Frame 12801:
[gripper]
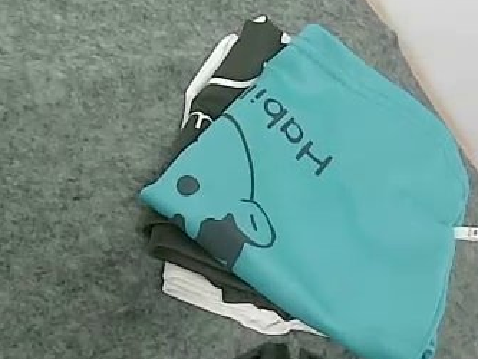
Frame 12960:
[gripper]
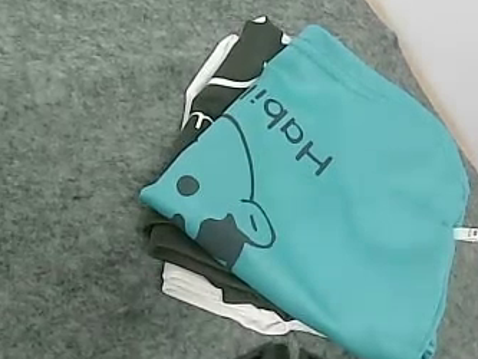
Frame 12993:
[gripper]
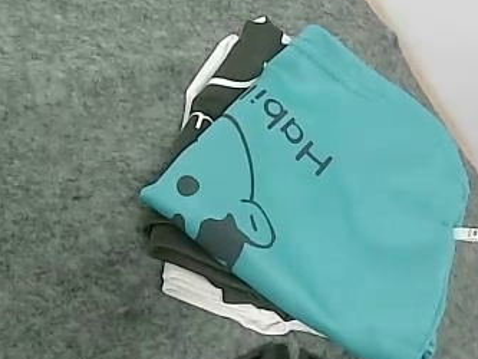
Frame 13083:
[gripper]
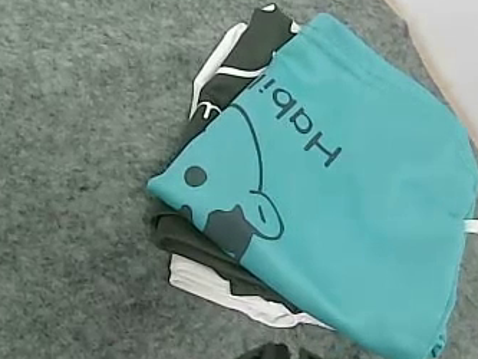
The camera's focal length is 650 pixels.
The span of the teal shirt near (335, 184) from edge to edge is fourteen centimetres.
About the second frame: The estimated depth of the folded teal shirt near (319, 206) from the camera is thirty-two centimetres.
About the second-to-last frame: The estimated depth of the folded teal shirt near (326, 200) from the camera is thirty-two centimetres.
